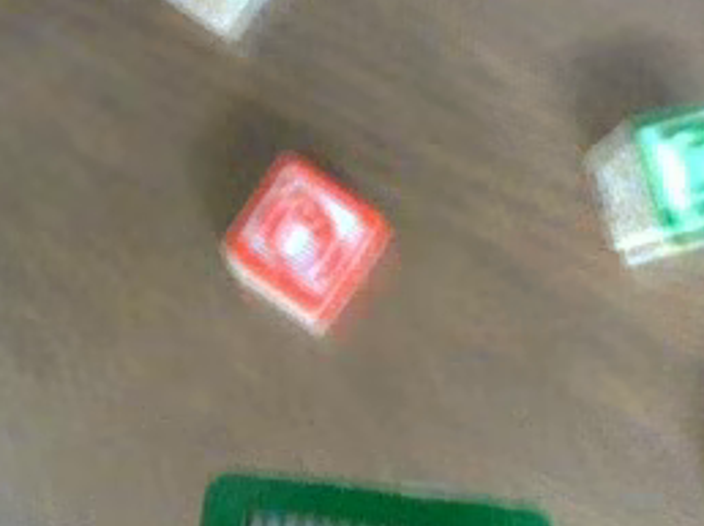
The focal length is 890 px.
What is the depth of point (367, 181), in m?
0.26
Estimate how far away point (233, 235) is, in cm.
22.3
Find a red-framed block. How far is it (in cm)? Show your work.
Position in the image: (304, 246)
Edges: (249, 205), (364, 283)
Size in the image = sqrt((364 - 249)^2 + (283 - 205)^2) = 139 px
Real size ≈ 3.5 cm
Distance = focal length * real size / size in the image = 890 * 3.5 / 139 = 22.4 cm
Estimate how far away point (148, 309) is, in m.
0.25
